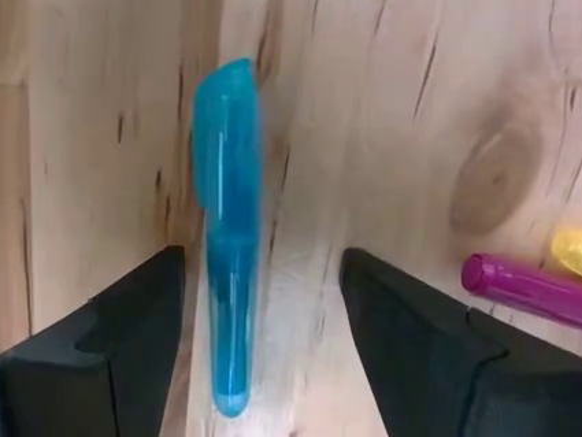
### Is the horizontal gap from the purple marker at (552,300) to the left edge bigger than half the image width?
Yes.

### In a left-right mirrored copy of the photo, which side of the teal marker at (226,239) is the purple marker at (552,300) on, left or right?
Left.

